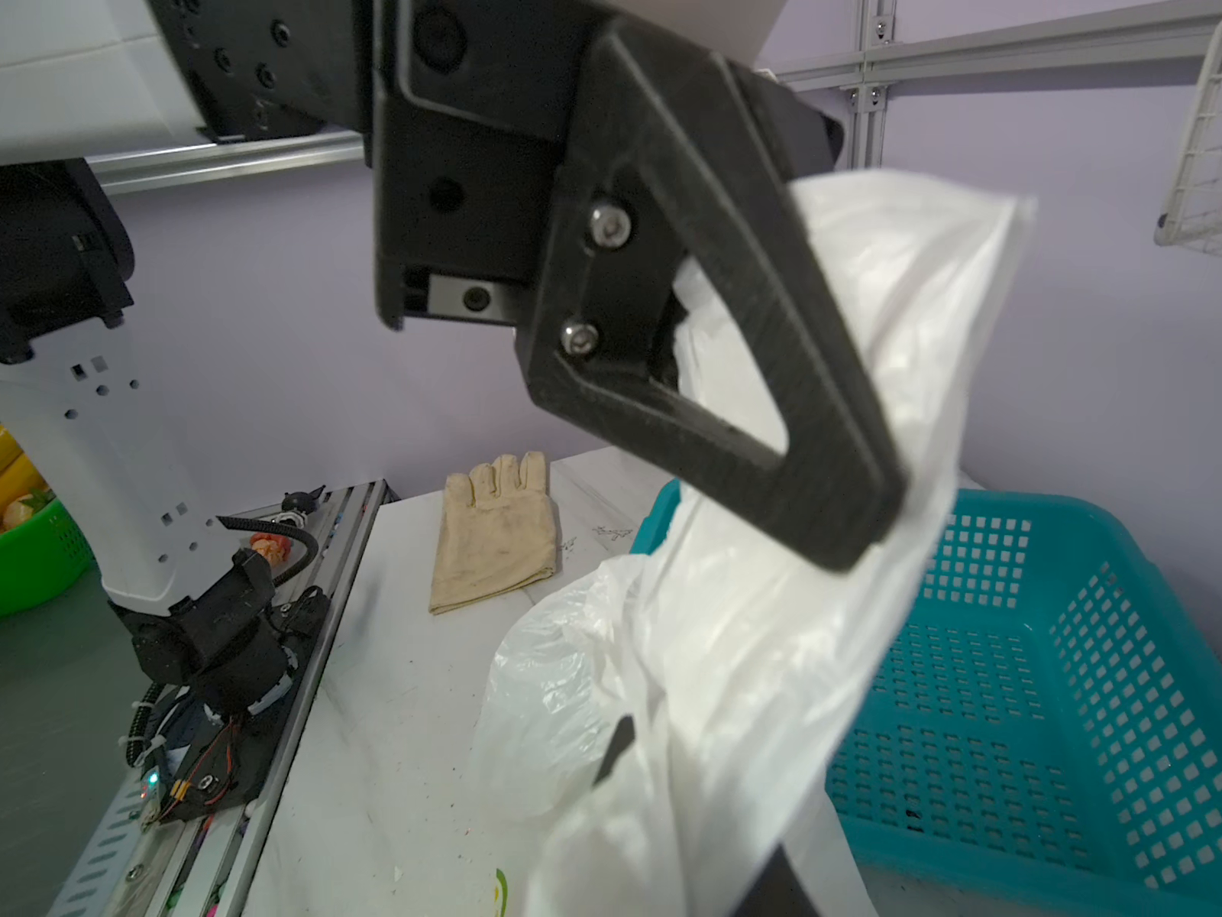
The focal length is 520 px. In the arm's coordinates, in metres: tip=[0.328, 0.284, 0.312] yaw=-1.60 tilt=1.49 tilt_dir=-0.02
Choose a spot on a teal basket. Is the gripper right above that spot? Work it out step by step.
Teal basket: pixel (1060, 769)
Where the gripper would land: (661, 737)
Offset right in the picture ≈ 0.243 m
Offset up in the picture ≈ 0.131 m (measured in the arm's xy plane; from this camera angle, the point appears below the landing spot)
Picture right, in the arm's axes = (cos(yaw), sin(yaw)) = (cos(-1.60), sin(-1.60)) = (-0.029, -1.000)
Picture up, in the arm's axes = (-sin(yaw), cos(yaw)) = (1.000, -0.029)
Move = offset right × picture right + offset up × picture up = 0.243 × (-0.029, -1.000) + 0.131 × (1.000, -0.029) = (0.124, -0.247) m
New position = tip + move = (0.328, 0.284) + (0.124, -0.247) = (0.452, 0.037) m
Distance to move = √(0.124² + (-0.247)²) = 0.276 m
Lined up (within 0.02 m)? 0.276 ≥ 0.02, so no
